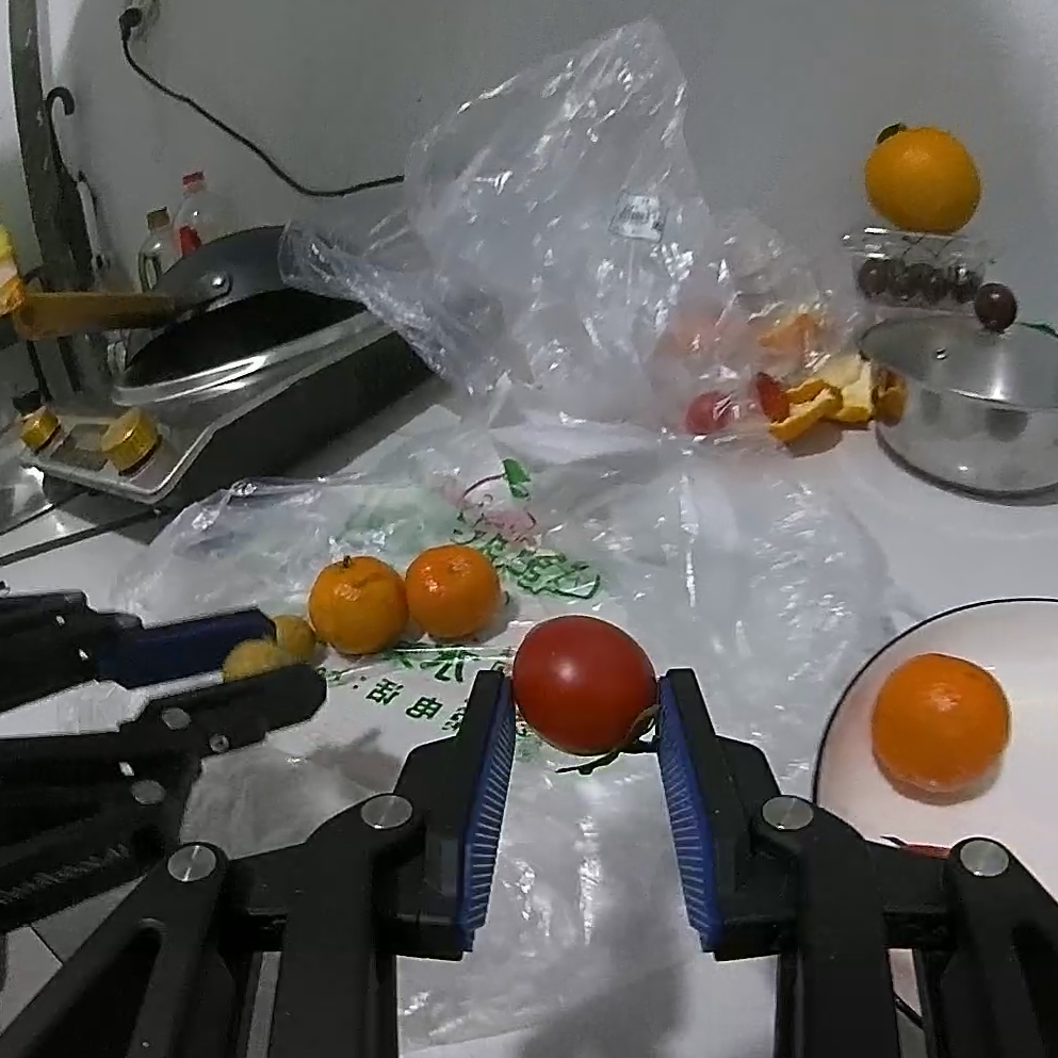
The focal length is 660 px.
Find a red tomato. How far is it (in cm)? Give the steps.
Pixel: (583, 696)
Opposite edges: (530, 631), (635, 736)
Apparent span = sqrt((635 - 530)^2 + (736 - 631)^2) = 148 px
True span: about 2.7 cm
Depth = focal length * true span / apparent span = 660 * 2.7 / 148 = 12.0 cm
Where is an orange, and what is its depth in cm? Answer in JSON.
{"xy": [924, 179], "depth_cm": 39.6}
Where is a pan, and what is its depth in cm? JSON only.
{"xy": [246, 329], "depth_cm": 46.2}
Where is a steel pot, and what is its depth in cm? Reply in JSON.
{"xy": [988, 422], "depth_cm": 29.6}
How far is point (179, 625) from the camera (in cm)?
16.3
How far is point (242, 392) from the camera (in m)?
0.39
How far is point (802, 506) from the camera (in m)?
0.24
